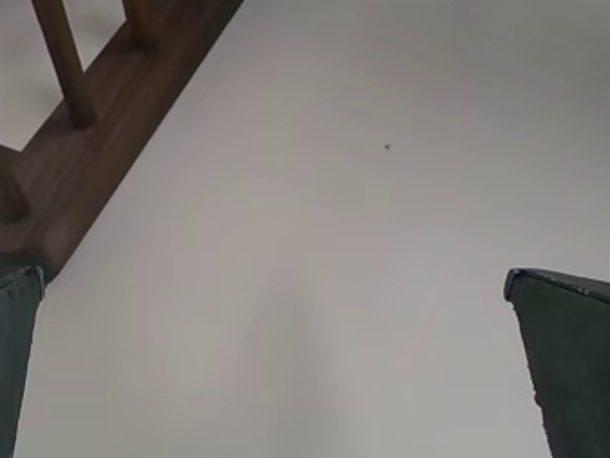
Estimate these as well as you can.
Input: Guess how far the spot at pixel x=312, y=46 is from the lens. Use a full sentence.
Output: The distance between the camera and the spot at pixel x=312, y=46 comes out to 9.8 in.
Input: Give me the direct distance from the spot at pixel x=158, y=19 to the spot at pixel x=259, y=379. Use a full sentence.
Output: The spot at pixel x=259, y=379 lies at a distance from the spot at pixel x=158, y=19 of about 4.9 in.
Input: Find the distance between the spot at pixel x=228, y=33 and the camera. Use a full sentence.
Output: The spot at pixel x=228, y=33 lies at roughly 9.9 in from the camera.
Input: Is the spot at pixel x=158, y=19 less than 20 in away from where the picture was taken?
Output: yes
